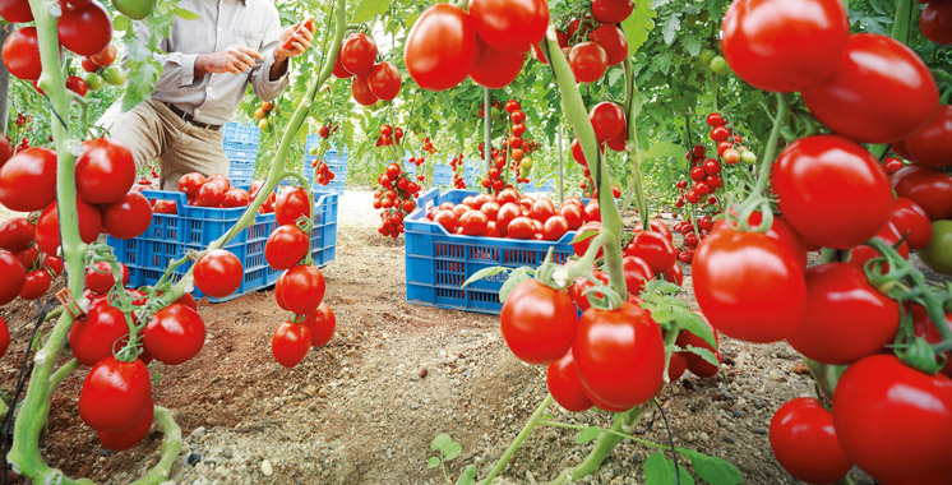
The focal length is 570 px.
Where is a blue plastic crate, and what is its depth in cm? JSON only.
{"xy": [212, 229], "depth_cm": 149.7}
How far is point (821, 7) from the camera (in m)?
0.484
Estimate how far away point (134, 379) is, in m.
0.696
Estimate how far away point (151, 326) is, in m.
0.727
